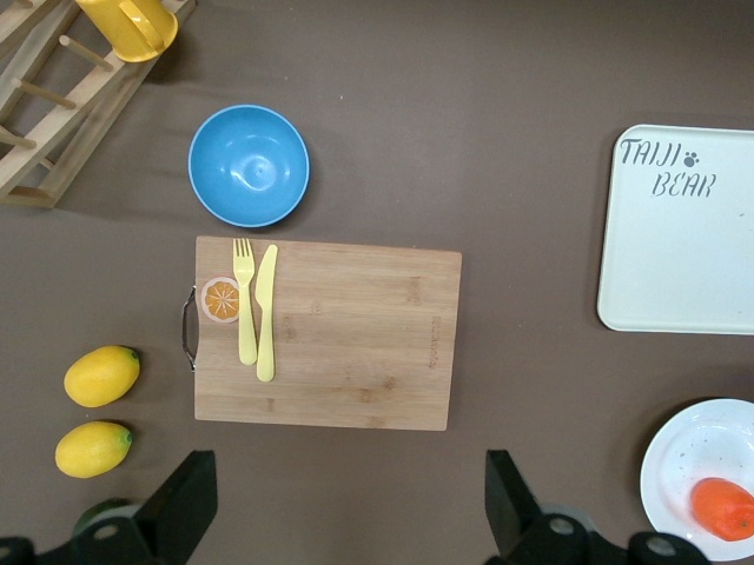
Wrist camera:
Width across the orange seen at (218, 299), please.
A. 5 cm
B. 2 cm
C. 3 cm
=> A. 5 cm
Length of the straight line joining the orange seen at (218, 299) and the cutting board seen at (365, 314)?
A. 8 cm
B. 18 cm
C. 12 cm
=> B. 18 cm
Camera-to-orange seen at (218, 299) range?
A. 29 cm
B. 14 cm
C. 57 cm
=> C. 57 cm
